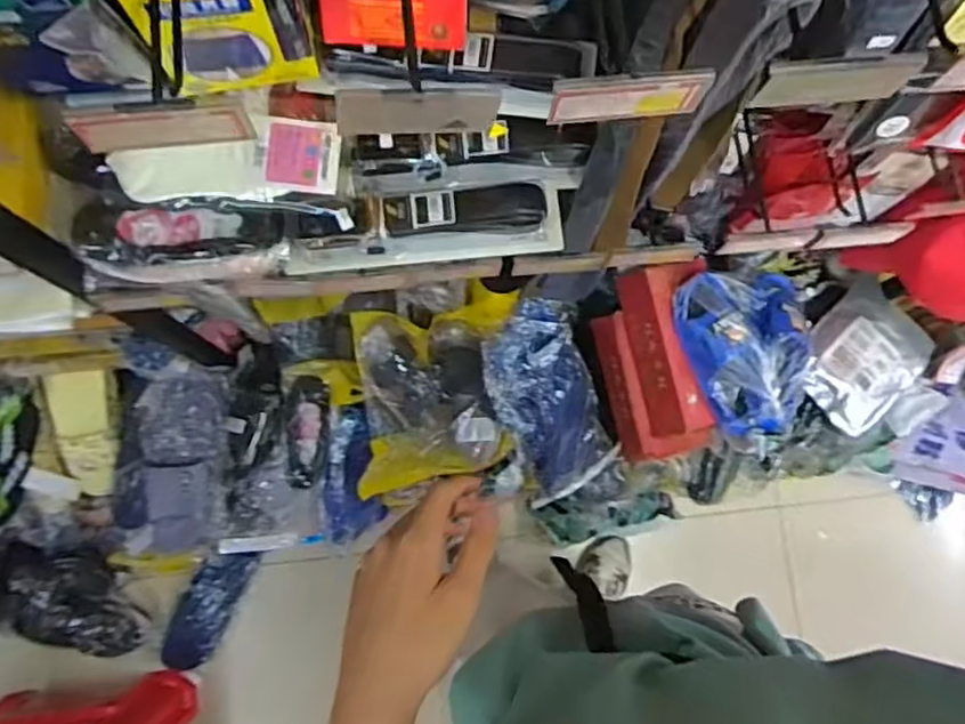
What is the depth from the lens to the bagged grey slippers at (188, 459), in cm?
120.9
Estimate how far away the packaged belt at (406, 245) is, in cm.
76.1
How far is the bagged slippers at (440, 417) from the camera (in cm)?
127.6
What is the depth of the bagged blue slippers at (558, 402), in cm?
130.6
